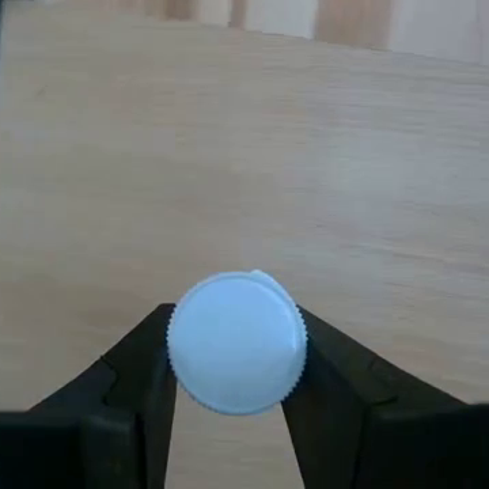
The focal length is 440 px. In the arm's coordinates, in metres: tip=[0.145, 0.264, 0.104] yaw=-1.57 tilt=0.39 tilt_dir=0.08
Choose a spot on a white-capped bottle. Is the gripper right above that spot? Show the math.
White-capped bottle: at (237, 338)
Going straight down, the gripper lands at: (223, 323)
Offset right in the picture ≈ 0.001 m
Offset up in the picture ≈ 0.001 m
Picture right, in the arm's axes = (cos(yaw), sin(yaw)) = (cos(-1.57), sin(-1.57)) = (0.001, -1.000)
Picture up, in the arm's axes = (-sin(yaw), cos(yaw)) = (1.000, 0.001)
Move = offset right × picture right + offset up × picture up = 0.001 × (0.001, -1.000) + 0.001 × (1.000, 0.001) = (0.001, -0.001) m
Target = tip + move = (0.145, 0.264) + (0.001, -0.001) = (0.146, 0.263) m
Distance to move = √(0.001² + (-0.001)²) = 0.001 m
Lined up (within 0.02 m)? 0.001 < 0.02, so yes
